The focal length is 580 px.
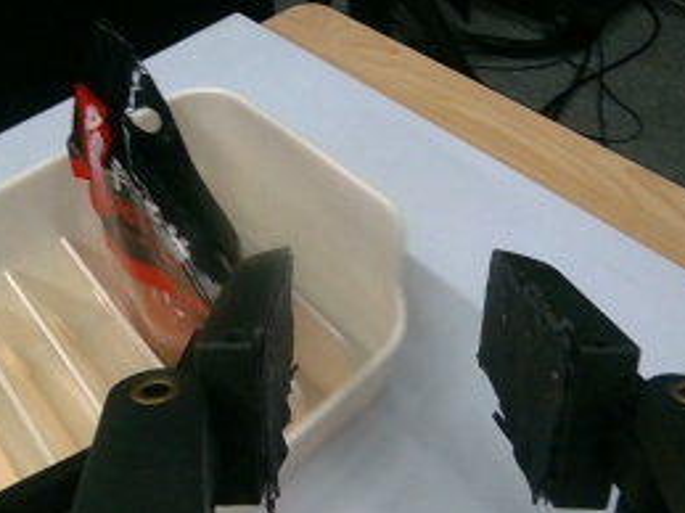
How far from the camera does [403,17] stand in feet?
4.98

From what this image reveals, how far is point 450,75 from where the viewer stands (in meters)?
0.44

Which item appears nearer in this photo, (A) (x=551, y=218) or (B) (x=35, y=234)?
(B) (x=35, y=234)

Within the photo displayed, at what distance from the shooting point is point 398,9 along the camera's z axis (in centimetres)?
147.7

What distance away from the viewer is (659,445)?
0.06 metres

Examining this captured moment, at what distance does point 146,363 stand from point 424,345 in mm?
132

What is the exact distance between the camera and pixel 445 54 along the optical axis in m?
1.35

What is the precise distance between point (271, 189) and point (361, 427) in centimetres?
11.4

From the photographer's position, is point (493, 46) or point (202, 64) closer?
point (202, 64)

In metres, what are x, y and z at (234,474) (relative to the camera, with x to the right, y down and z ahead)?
(-0.015, 0.029, 0.076)

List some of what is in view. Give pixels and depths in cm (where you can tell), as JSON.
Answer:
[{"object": "tray", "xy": [355, 239], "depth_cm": 23.1}, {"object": "packet", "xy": [136, 215]}]

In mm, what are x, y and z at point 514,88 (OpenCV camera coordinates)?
(410, -401, 1390)

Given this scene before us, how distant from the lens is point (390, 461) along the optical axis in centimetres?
24.2

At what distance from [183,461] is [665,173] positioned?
52.45 inches

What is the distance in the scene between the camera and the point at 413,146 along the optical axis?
14.37 inches

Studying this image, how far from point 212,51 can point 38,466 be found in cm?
31.8

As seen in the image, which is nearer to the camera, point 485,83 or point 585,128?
point 585,128

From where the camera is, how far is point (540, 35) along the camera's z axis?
1.49m
